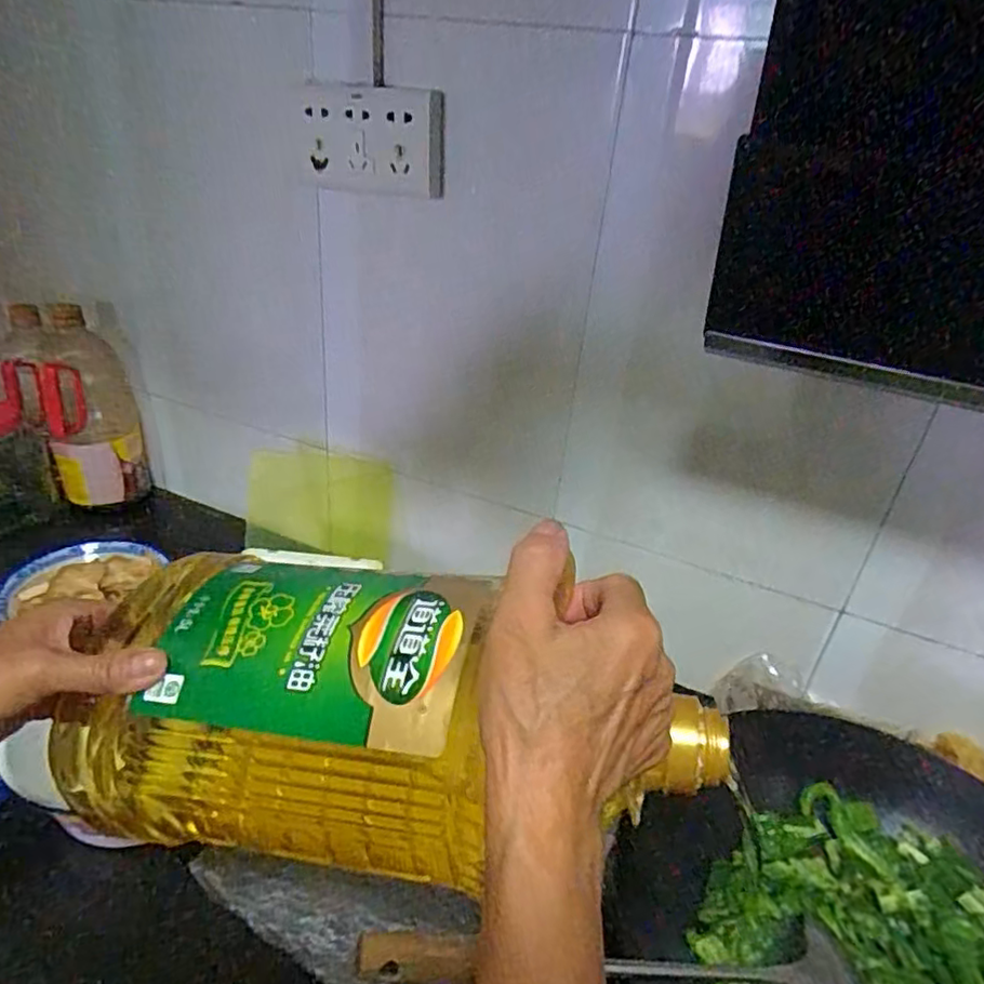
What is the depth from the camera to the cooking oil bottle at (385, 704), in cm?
36.7
